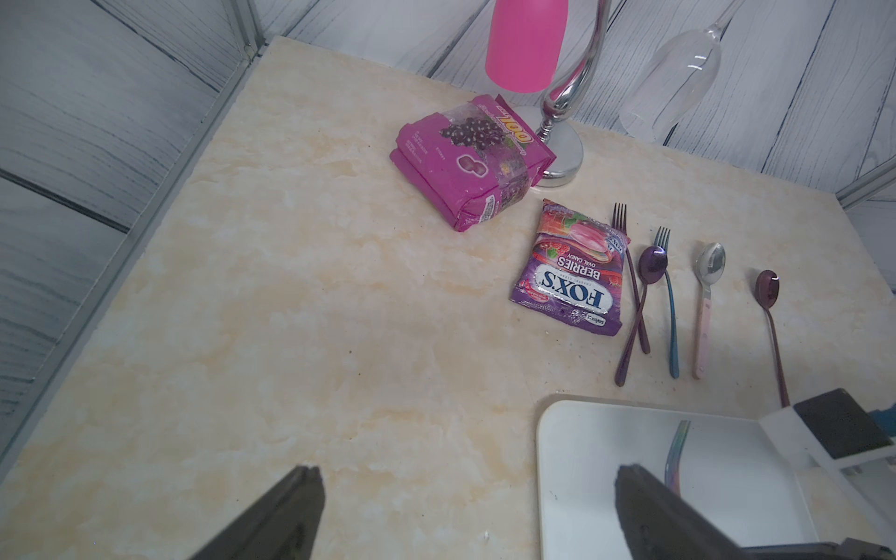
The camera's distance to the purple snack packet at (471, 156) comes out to 35.6 cm.
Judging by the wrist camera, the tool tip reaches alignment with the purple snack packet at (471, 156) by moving up.
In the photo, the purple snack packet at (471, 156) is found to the right of the gripper.
